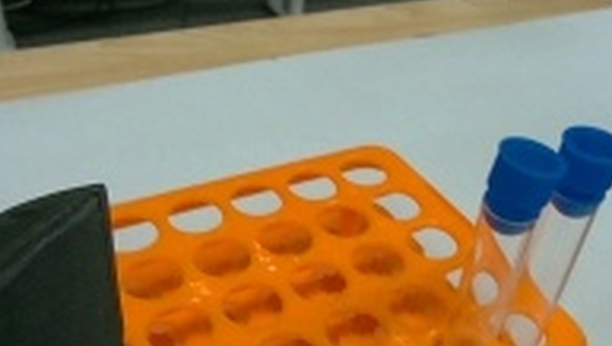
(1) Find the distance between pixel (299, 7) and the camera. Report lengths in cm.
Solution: 193.0 cm
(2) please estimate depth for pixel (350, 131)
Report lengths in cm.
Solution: 38.0 cm
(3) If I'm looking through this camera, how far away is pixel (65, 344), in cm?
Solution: 7.8 cm
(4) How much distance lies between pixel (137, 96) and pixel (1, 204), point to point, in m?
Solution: 0.106 m
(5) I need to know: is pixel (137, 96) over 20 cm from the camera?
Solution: yes
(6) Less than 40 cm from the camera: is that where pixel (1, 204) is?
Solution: yes
